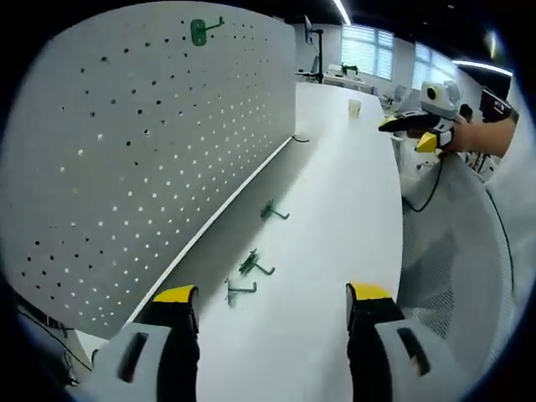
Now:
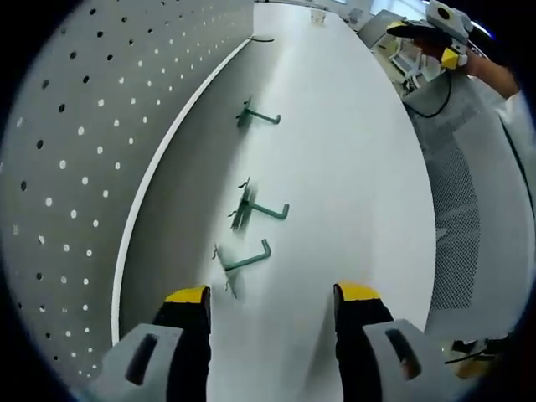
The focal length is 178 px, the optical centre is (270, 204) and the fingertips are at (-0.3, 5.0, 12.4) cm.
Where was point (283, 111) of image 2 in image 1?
[296, 209]
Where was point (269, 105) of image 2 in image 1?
[286, 204]
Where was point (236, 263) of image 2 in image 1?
[235, 288]
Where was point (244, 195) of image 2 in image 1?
[250, 256]
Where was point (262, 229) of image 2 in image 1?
[256, 278]
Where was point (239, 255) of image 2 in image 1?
[238, 285]
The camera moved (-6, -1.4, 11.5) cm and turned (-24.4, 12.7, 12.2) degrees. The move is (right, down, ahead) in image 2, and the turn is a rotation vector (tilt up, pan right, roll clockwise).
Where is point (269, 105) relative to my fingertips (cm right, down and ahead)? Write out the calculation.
Same point in image 1: (286, 204)
Lens distortion: large, but it has little effect on this depth
Corrected for the turn = (286, 204) rotated by (24.4, -12.7, -12.2) degrees = (236, 124)
Disparity in x = 236 - 269 = -33 px
Pixels from centre = 236 - 270 = -34 px
Depth = (focal length × move right - pixels from centre × move ahead) / disparity = (178 × (-6) - (-34) × 11.5) / (-33) = (-1068 - (-391)) / (-33) = -677 / (-33) = 20.5 cm
Right of the camera ≈ -0.1 cm
Down from the camera ≈ -12.9 cm
From the fingertips = (right, down, depth) - fingertips = (-0.1, -12.9, 20.5) - (-0.3, 5.0, 12.4) = (0.2, -17.9, 8.1) cm
Would closing now pinch that exact spot? no
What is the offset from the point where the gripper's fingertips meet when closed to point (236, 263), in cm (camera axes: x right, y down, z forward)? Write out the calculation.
Same point in image 1: (235, 288)
Lens distortion: too large to triangulate
Depth by eye ≈ 13.4 cm
Right of the camera ≈ -2.7 cm
Down from the camera ≈ 4.7 cm
From the fingertips = (right, down, depth) - fingertips = (-2.7, 4.7, 13.4) - (-0.3, 5.0, 12.4) = (-2.4, -0.3, 1.0) cm
Would closing now pinch that exact spot? maybe
